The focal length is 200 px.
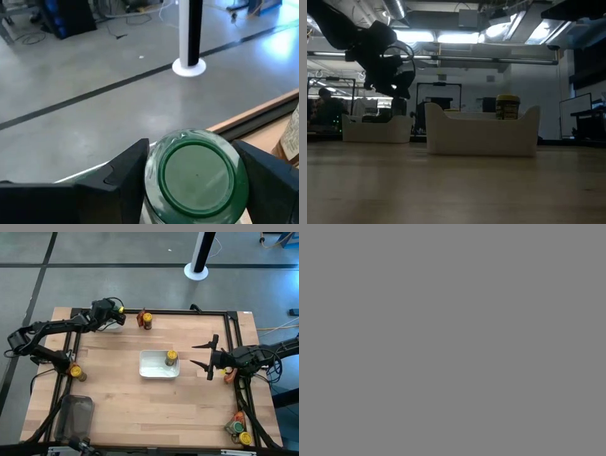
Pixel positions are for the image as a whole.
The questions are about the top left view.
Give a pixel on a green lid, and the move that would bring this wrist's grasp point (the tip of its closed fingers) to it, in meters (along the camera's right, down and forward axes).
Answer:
(196, 177), offset (-0.001, 0.006, -0.029)

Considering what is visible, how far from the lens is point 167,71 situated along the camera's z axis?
176.4cm

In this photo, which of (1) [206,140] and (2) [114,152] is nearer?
(1) [206,140]

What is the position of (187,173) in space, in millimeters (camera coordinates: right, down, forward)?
(15, 25, 80)

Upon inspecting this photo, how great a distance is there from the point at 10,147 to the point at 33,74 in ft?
2.716

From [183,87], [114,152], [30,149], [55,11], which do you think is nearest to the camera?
[114,152]

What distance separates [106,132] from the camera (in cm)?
139.9

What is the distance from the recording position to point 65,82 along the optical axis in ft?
6.000

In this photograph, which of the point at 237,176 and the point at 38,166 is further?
the point at 38,166

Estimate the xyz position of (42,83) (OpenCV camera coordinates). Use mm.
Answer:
(-943, -250, 1864)

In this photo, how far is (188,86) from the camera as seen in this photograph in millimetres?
1596

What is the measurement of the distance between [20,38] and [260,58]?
2.651 metres

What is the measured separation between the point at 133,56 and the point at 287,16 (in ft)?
6.129

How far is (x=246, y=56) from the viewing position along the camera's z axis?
1779 millimetres

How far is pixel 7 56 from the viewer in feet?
7.415

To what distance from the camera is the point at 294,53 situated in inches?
67.89

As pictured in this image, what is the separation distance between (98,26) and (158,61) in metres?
1.105

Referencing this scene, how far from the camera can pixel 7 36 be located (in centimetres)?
240.1
